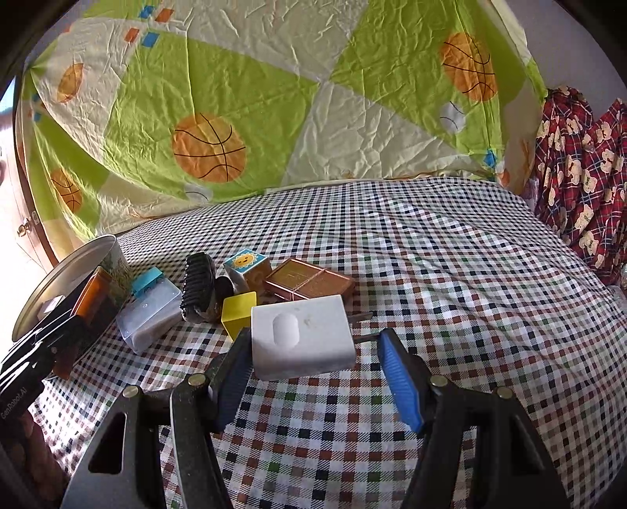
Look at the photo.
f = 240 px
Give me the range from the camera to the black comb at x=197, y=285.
Roughly 184mm.
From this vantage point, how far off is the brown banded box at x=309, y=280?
Roughly 205mm.
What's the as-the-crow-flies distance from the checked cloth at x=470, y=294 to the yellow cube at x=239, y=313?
Roughly 195mm.
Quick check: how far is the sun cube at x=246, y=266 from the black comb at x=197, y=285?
Roughly 48mm.
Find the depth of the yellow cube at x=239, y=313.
Roughly 174mm.
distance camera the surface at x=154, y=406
Roughly 59mm.
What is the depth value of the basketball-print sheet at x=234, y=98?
Roughly 336mm.
